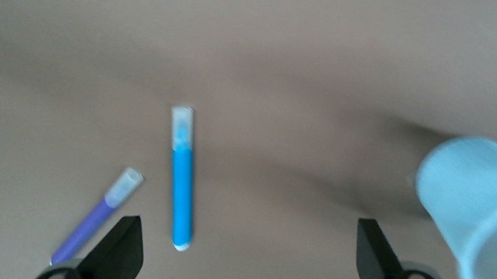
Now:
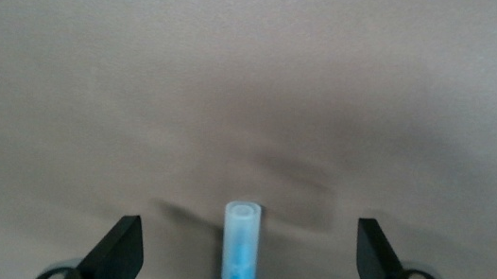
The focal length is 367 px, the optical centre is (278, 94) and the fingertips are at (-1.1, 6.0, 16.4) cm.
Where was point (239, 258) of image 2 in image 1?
[180, 135]
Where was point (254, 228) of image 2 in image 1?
[189, 120]
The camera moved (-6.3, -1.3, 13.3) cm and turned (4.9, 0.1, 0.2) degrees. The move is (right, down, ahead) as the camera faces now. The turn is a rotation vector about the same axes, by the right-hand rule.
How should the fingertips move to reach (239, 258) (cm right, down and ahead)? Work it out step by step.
Same point in image 1: (180, 135)
Lens distortion: small
With the camera's turn undone = (180, 135) rotated by (-4.9, -0.1, -0.2) degrees = (178, 168)
Disparity in y = 168 - 258 = -90 px
Pixels from centre = 168 - 94 = 74 px
Depth = (focal length × move down - pixels from centre × move ahead) / disparity = (367 × (-1.3) - 74 × 13.3) / (-90) = (-477.1 - 984.2) / (-90) = -1461.3 / (-90) = 16.2 cm
Right of the camera = (x - centre x) × depth / focal length = (239 - 278) × 16.2 / 367 = -1.7 cm
Down from the camera = (y - centre y) × depth / focal length = (258 - 94) × 16.2 / 367 = 7.2 cm
From the fingertips = (right, down, depth) - fingertips = (-1.7, 7.2, 16.2) - (-1.1, 6.0, 16.4) = (-0.6, 1.2, -0.2) cm
Is that point where the fingertips would close? maybe
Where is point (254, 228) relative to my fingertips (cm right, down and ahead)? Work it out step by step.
Same point in image 1: (189, 120)
Lens distortion: small
With the camera's turn undone = (189, 120) rotated by (-4.9, -0.1, -0.2) degrees = (188, 152)
Disparity in y = 152 - 228 = -76 px
Pixels from centre = 152 - 94 = 58 px
Depth = (focal length × move down - pixels from centre × move ahead) / disparity = (367 × (-1.3) - 58 × 13.3) / (-76) = (-477.1 - 771.4) / (-76) = -1248.5 / (-76) = 16.4 cm
Right of the camera = (x - centre x) × depth / focal length = (254 - 278) × 16.4 / 367 = -1.1 cm
Down from the camera = (y - centre y) × depth / focal length = (228 - 94) × 16.4 / 367 = 6.0 cm
From the fingertips = (right, down, depth) - fingertips = (-1.1, 6.0, 16.4) - (-1.1, 6.0, 16.4) = (0.0, 0.0, 0.0) cm
Is that point where the fingertips would close? yes
